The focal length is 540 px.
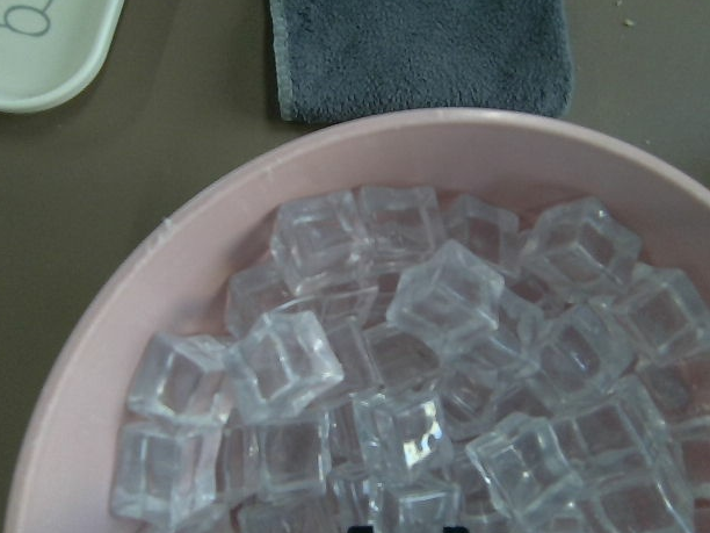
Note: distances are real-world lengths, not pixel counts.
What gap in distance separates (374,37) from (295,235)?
113mm

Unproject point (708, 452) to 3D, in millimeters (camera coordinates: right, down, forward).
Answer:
(103, 54, 154)

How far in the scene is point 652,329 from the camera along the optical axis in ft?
0.507

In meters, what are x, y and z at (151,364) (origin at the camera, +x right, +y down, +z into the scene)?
(-0.055, 0.027, 0.147)

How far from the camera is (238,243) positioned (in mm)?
149

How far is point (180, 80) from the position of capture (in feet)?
0.738

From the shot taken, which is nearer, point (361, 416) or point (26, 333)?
point (361, 416)

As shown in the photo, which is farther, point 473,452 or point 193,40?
point 193,40

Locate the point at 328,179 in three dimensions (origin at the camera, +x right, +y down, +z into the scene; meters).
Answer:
(-0.007, -0.023, 0.144)

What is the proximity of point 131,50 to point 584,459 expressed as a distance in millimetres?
229

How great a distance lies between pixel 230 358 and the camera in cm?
15.7

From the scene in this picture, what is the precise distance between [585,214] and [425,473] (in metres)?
0.088

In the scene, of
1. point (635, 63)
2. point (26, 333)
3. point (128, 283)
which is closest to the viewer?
point (128, 283)

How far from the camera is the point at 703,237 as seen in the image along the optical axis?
135 mm

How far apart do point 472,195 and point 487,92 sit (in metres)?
0.080

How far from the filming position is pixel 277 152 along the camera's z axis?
0.402ft

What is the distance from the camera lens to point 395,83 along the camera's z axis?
0.711 ft

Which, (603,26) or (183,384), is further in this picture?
(603,26)

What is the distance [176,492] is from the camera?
0.151m

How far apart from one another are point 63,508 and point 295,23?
187mm

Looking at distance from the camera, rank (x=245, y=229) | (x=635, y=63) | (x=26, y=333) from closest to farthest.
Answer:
(x=245, y=229)
(x=26, y=333)
(x=635, y=63)

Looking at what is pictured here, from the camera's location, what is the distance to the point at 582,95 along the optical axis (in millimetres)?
236

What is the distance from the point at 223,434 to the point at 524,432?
0.296 feet
